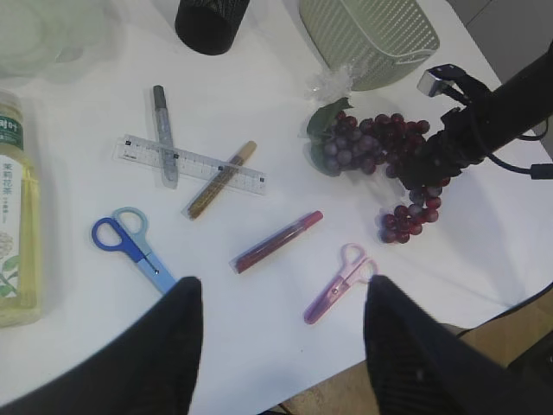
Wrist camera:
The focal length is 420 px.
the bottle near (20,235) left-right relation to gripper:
left
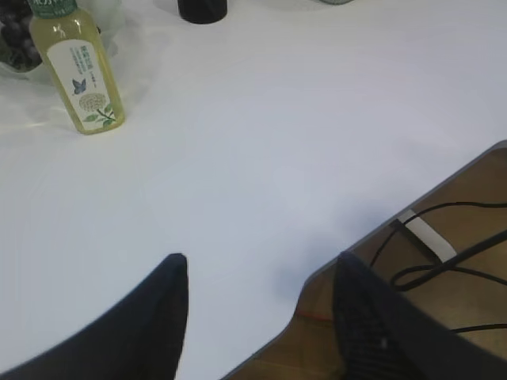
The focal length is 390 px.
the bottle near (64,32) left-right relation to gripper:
left
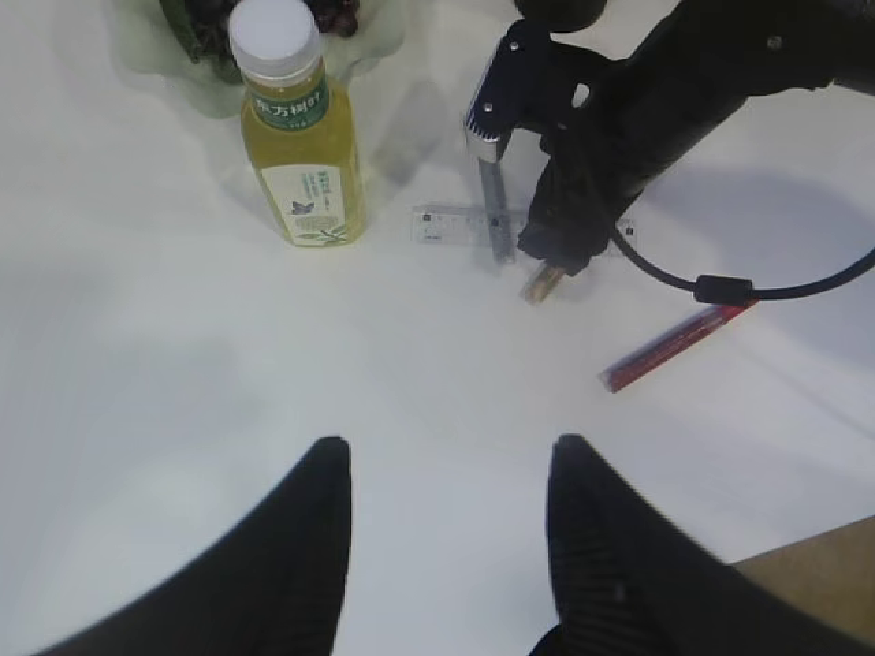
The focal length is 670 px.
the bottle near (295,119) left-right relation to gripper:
left
